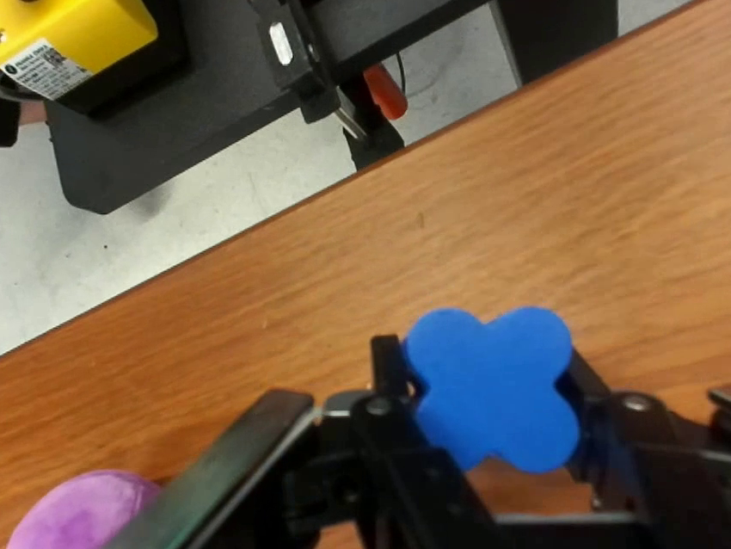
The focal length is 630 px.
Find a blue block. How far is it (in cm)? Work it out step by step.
Pixel: (494, 386)
Edges: (421, 396), (556, 386)
Size in the image = √((556 − 421)² + (396 − 386)²) = 135 px
Real size ≈ 3.0 cm
Depth = focal length × real size / size in the image = 630 × 3.0 / 135 = 14.0 cm
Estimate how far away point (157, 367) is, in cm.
25.5
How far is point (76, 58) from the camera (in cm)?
30.1
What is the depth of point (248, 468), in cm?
10.5
